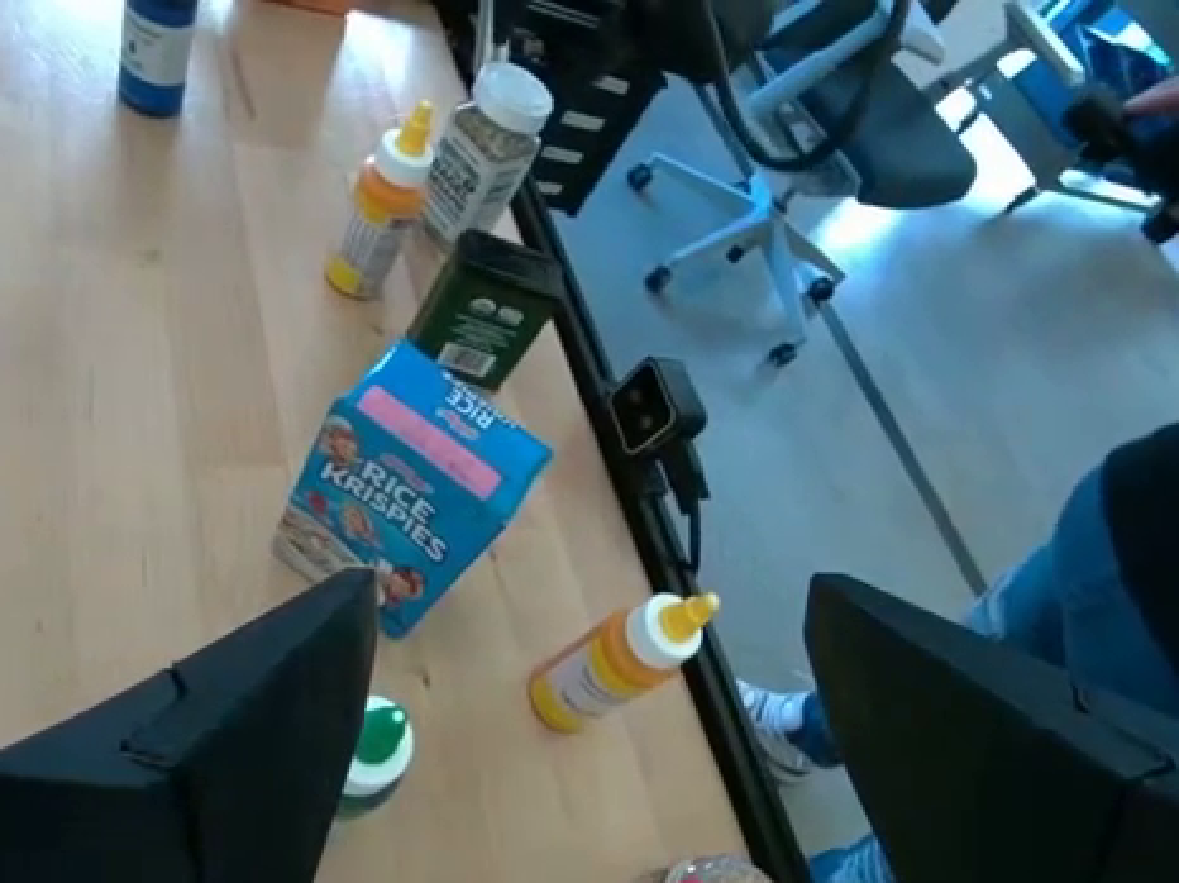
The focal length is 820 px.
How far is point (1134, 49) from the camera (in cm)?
316.8
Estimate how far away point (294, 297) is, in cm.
44.7
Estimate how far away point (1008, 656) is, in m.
0.079
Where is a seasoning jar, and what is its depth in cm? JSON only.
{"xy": [487, 150], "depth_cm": 46.2}
